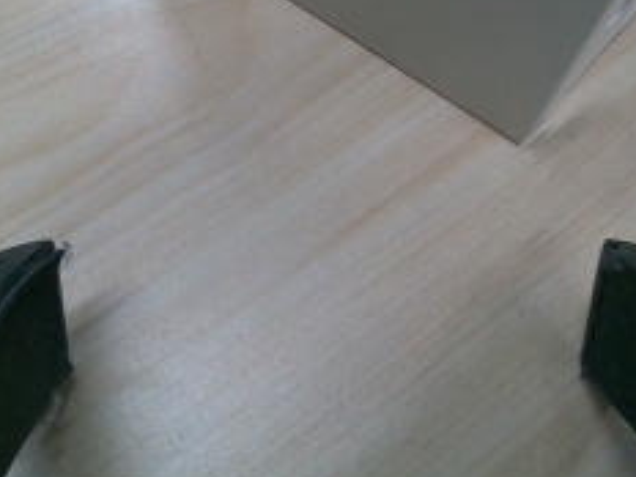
Between the spot at pixel (80,270) and the spot at pixel (355,15), the one that lies farther from the camera is the spot at pixel (355,15).
The actual distance between the spot at pixel (130,387) and the spot at pixel (80,270) is close to 2.4 cm.
The camera sees the spot at pixel (130,387) at a depth of 9.7 cm.
The segment joining the spot at pixel (620,313) and the spot at pixel (72,286) has a length of 8.8 cm.
From the camera's viewpoint, the closer of the spot at pixel (72,286) and the spot at pixel (620,313) is the spot at pixel (620,313).
The camera depth at the spot at pixel (176,286) is 10.6 cm.
Relative to the camera, the spot at pixel (80,360) sits at a depth of 9.9 cm.
